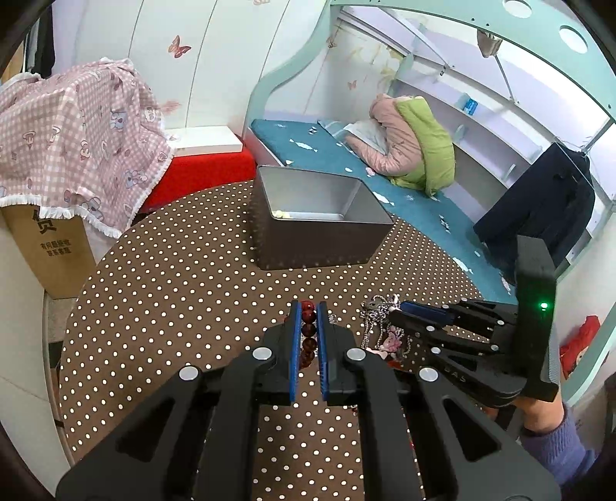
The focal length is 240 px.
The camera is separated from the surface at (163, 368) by 13.8 cm.
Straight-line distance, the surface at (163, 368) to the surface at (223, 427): 13.6 cm.
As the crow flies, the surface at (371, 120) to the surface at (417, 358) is 147.4 cm.
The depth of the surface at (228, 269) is 22.3 cm.
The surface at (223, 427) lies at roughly 4.5 cm from the camera.
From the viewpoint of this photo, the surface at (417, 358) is 21.3 cm away.
